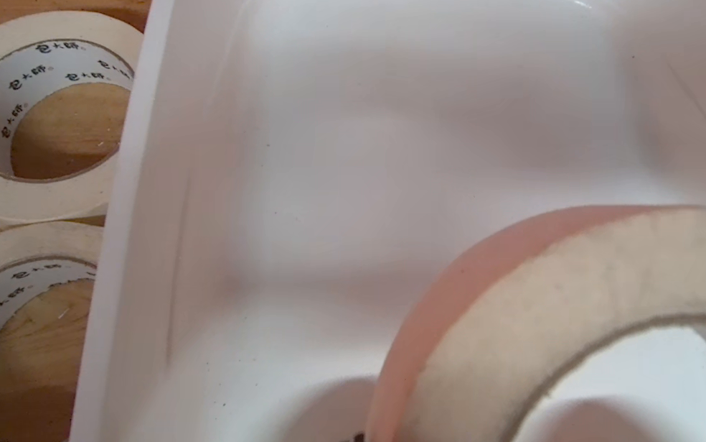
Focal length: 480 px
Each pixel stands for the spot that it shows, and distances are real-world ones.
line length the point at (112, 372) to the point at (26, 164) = 17.5 cm.
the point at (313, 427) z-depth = 25.0 cm.
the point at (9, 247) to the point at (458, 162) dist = 23.3 cm.
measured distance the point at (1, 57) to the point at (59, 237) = 10.3 cm.
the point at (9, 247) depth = 24.2 cm.
